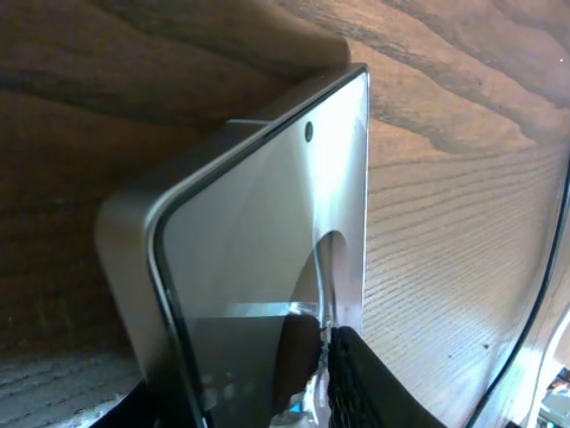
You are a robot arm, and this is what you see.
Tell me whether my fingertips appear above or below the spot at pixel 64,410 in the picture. above
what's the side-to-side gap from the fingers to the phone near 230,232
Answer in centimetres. 0.4 cm to the left
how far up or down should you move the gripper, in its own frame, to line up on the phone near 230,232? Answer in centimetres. 4.2 cm up
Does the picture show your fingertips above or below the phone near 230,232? below
